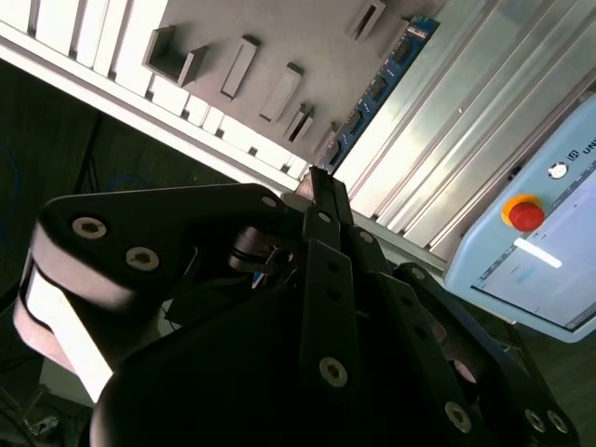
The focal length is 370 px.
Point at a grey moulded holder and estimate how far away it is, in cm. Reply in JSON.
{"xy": [164, 60], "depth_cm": 33.7}
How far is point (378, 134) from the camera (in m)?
0.379
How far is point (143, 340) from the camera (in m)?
0.073
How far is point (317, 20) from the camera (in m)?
0.323
